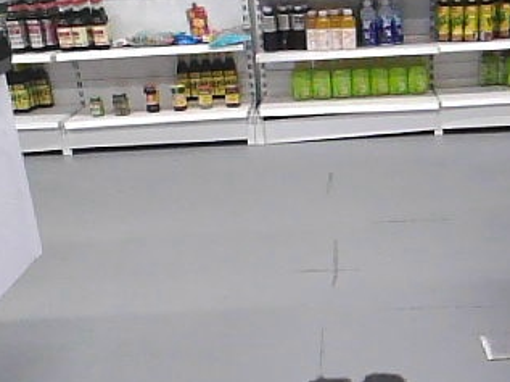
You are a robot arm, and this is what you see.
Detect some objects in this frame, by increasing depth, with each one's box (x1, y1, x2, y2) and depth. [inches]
1. white store shelf: [256, 42, 439, 64]; 155.2 in
2. white store shelf: [259, 92, 439, 119]; 158.1 in
3. white store shelf: [64, 100, 249, 132]; 158.1 in
4. green jar: [370, 64, 389, 97]; 160.9 in
5. green jar: [291, 68, 314, 102]; 161.0 in

